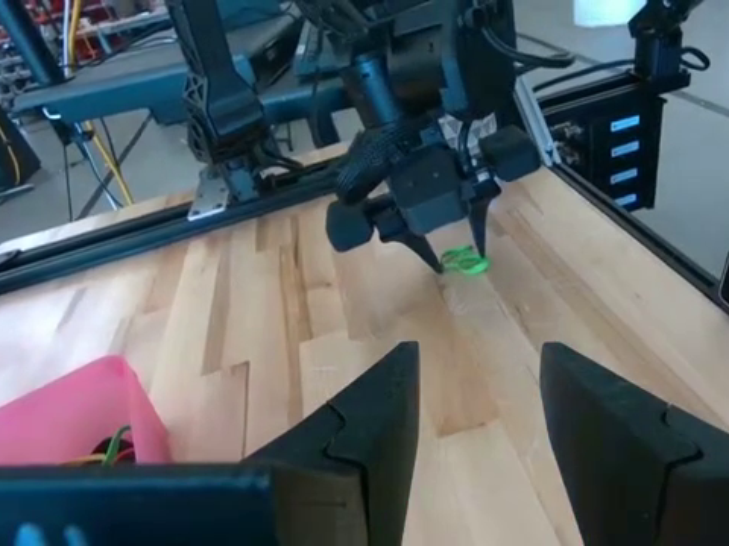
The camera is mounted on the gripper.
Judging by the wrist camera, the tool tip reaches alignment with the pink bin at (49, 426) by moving down.
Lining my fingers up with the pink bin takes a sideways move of 29.3 centimeters to the left.
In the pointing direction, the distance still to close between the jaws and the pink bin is 19.8 centimeters.
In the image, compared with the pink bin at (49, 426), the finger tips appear higher.
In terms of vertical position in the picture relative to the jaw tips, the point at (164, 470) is further down.
